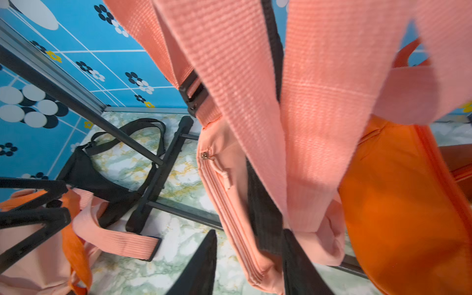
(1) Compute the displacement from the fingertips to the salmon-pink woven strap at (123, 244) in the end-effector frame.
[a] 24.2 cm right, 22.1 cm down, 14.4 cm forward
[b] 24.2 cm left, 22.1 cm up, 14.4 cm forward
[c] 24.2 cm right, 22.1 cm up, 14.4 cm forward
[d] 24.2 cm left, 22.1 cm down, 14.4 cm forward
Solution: d
